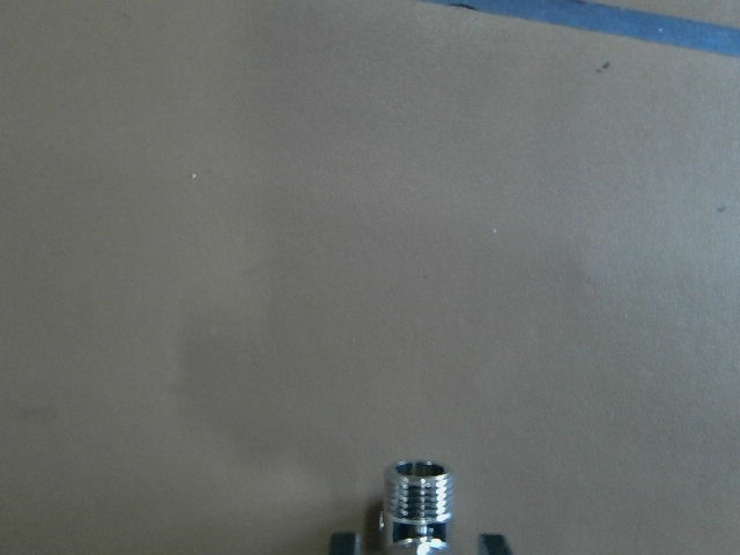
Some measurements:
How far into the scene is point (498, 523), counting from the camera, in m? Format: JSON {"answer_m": 0.185}
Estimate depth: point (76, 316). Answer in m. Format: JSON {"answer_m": 0.187}
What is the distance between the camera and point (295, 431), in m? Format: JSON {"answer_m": 0.186}
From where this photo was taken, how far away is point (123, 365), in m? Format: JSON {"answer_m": 0.187}
